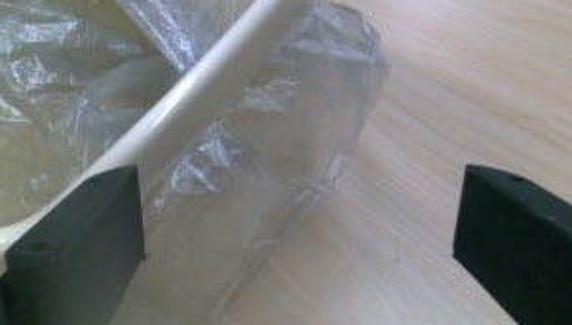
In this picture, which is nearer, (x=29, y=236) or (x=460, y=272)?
(x=29, y=236)

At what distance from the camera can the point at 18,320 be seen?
0.208 feet

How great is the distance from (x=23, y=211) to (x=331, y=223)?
0.551ft

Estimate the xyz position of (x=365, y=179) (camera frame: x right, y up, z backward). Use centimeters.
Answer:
(5.1, -1.1, -27.4)

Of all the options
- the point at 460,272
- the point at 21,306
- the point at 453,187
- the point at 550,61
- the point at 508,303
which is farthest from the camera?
the point at 550,61

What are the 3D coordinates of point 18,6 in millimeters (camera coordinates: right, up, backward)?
(-142, 82, -208)

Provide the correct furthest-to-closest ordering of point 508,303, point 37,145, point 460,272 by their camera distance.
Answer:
point 460,272
point 37,145
point 508,303

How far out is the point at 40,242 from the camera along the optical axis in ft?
0.215

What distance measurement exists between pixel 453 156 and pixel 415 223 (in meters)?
0.054

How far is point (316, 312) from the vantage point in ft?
0.761

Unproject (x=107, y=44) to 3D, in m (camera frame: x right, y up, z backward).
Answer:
(-0.101, 0.066, -0.226)

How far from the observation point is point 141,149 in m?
0.120

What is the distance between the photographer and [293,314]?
0.233 meters

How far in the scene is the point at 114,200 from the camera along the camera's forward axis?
0.269 feet

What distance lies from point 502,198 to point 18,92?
211 millimetres

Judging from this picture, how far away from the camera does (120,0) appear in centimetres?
21.9

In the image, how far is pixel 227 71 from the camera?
14.6 cm

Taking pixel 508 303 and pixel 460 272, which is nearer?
pixel 508 303

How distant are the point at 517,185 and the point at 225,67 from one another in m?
0.097

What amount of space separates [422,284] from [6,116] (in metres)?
0.231

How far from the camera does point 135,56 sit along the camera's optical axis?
232mm

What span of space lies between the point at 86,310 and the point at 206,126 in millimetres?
89
